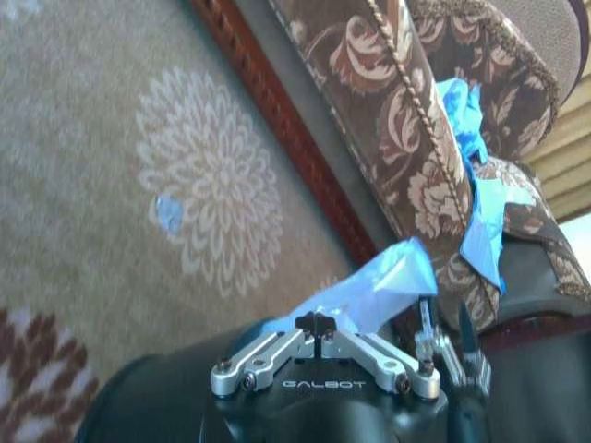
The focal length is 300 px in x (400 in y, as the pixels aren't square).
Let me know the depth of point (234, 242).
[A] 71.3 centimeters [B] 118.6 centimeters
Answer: [A] 71.3 centimeters
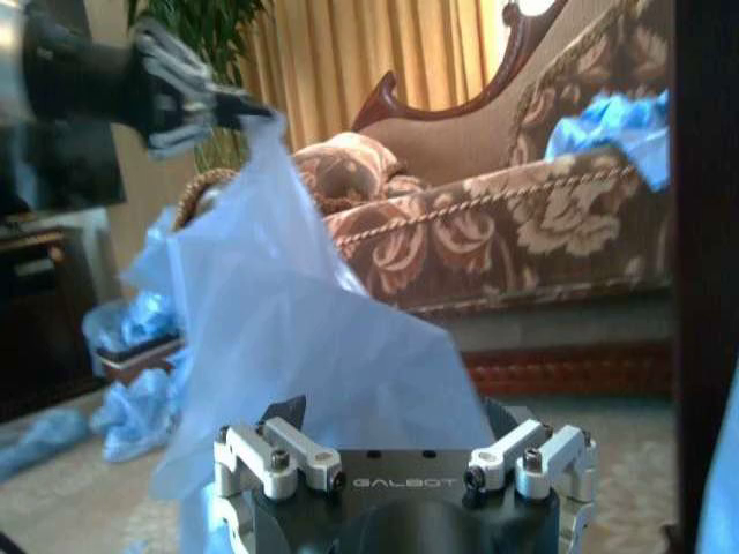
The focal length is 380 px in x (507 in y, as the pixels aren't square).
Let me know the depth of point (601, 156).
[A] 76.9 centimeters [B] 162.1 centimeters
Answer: [A] 76.9 centimeters
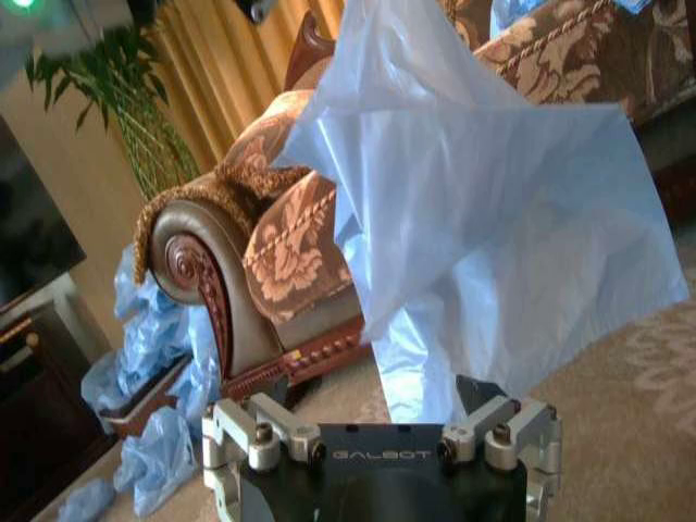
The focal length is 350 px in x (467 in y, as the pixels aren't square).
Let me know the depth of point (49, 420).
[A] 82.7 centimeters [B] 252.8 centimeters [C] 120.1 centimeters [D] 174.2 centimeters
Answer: [D] 174.2 centimeters
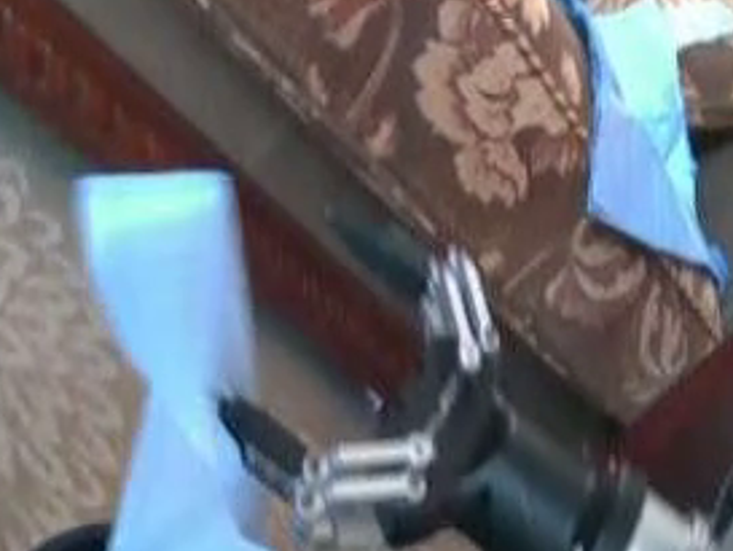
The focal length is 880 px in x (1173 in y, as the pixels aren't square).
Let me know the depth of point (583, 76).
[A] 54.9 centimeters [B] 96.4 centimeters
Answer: [B] 96.4 centimeters
